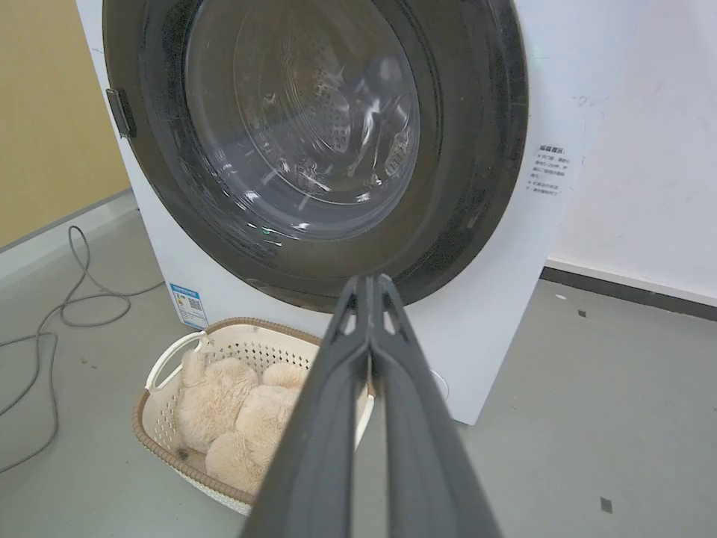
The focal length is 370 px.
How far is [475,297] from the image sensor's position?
454mm

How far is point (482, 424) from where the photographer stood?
63.9cm

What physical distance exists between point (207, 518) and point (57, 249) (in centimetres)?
91.3

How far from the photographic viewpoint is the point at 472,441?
2.010ft

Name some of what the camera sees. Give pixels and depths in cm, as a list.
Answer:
- cream laundry basket (156,404): 51.1 cm
- white washing machine (492,298): 44.6 cm
- white wall (708,149): 67.5 cm

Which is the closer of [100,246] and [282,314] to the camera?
[282,314]

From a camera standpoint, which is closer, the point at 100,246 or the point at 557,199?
the point at 557,199

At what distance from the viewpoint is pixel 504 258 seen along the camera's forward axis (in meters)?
0.41

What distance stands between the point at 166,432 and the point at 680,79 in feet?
3.41

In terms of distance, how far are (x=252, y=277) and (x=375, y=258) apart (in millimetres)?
193

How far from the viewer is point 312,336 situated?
1.914 ft

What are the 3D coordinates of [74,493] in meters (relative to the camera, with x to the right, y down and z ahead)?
(-0.420, 0.332, 0.528)

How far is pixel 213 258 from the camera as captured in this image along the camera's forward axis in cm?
54.3

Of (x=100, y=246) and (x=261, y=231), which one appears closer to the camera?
(x=261, y=231)

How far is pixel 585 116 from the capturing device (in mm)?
306

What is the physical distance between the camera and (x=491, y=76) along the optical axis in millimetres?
285

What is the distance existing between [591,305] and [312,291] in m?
0.76

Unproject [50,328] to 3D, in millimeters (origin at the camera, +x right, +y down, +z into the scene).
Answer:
(-674, 130, 791)
